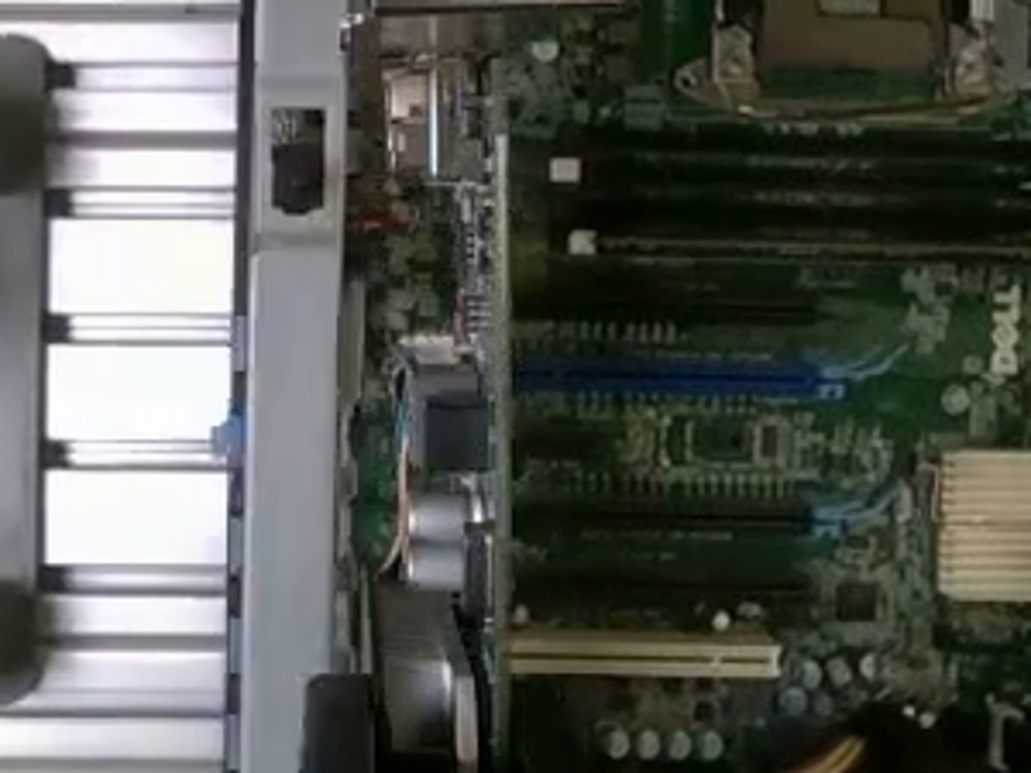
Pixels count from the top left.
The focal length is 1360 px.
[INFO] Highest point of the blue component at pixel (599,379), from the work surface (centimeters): 2.2
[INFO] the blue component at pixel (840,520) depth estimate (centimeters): 39.9
